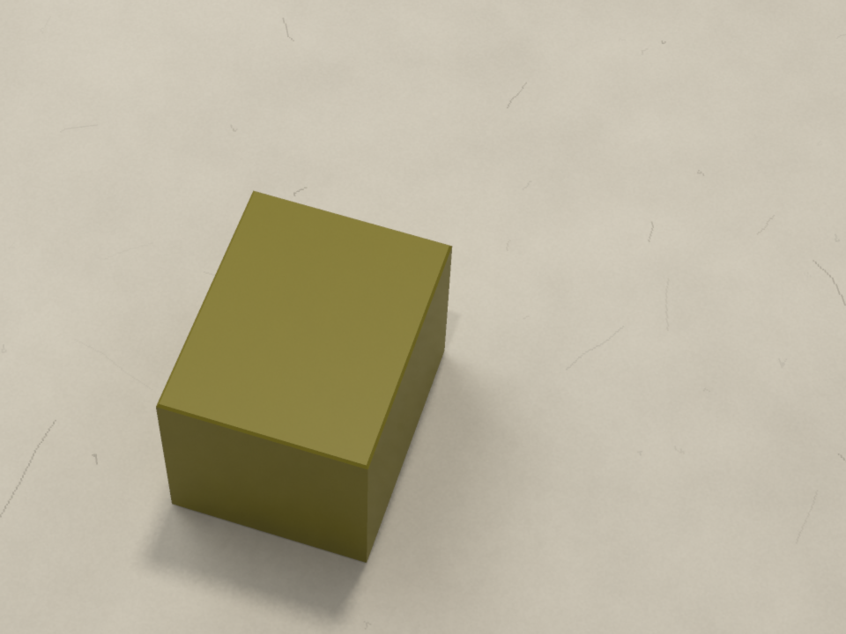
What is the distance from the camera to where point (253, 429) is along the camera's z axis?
16.13 inches

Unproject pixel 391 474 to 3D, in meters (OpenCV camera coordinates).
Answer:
(-0.007, 0.035, 0.443)

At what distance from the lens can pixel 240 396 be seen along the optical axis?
16.29 inches

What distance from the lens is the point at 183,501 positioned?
0.45m

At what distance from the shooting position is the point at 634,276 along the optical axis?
0.49 metres

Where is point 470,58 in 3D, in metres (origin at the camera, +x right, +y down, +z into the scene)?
(0.012, -0.067, 0.521)

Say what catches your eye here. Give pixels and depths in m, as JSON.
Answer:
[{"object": "block", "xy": [306, 375], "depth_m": 0.417}]

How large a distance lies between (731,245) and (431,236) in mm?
74

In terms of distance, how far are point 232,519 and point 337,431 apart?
4.9 centimetres

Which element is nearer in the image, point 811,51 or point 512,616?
point 512,616

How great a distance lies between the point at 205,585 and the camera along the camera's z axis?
44.0cm

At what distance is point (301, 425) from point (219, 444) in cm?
1.9

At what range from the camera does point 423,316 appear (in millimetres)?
426

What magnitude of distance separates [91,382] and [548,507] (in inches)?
4.31

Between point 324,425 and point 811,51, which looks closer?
point 324,425

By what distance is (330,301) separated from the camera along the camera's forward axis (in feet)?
1.40

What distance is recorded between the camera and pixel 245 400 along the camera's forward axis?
0.41m

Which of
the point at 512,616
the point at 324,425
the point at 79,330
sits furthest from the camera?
the point at 79,330
